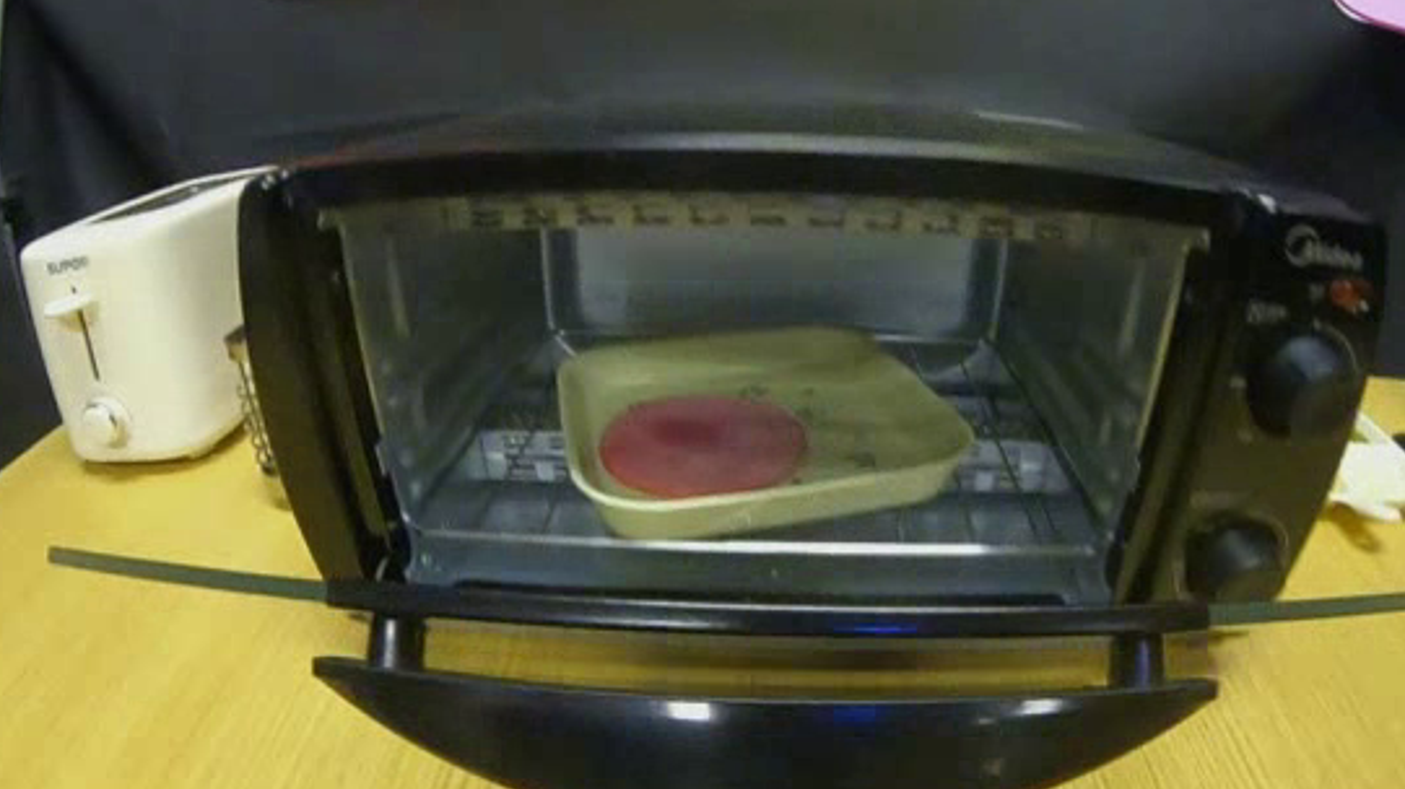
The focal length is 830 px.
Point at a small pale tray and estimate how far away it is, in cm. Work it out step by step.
Pixel: (886, 432)
Endpoints: (568, 450), (953, 411)
Size in pixels = √((953 − 568)² + (450 − 411)²) = 387 px
True size ≈ 13.7 cm
Depth = focal length × true size ÷ size in pixels = 830 × 13.7 ÷ 387 = 29.4 cm
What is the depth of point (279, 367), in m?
0.198
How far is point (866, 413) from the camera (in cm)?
29.7
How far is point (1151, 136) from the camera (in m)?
0.548
